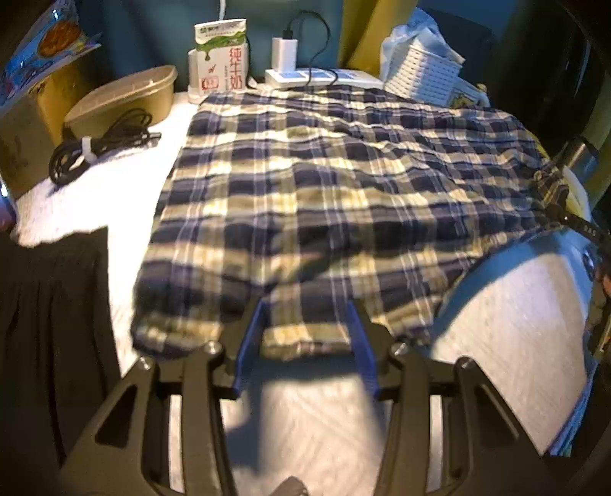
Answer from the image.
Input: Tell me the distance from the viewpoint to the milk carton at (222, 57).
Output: The camera is 8.2 inches from the milk carton at (222, 57).
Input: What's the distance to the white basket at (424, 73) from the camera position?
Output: It's 9.3 inches away.
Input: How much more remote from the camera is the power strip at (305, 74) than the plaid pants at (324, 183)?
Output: The power strip at (305, 74) is farther by 5.3 inches.
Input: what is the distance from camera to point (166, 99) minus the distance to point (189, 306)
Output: Close to 4.0 inches.
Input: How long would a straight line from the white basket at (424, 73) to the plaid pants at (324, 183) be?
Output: Around 11.1 inches.
